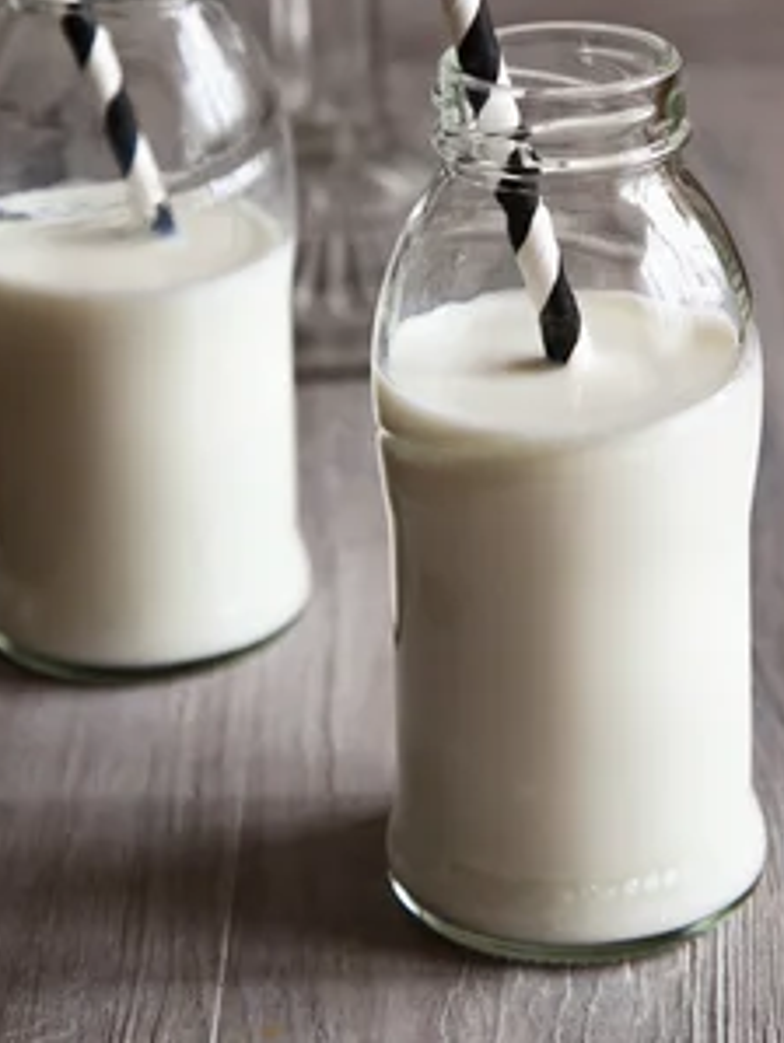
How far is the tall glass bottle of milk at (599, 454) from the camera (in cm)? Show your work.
Opposite edges: (563, 23), (563, 961)
True span ≈ 14.2 cm
Apparent span = 961 - 23 = 938 px
Focal length ≈ 4770 px
Depth = focal length * true span / apparent span = 4770 * 14.2 / 938 = 72.2 cm
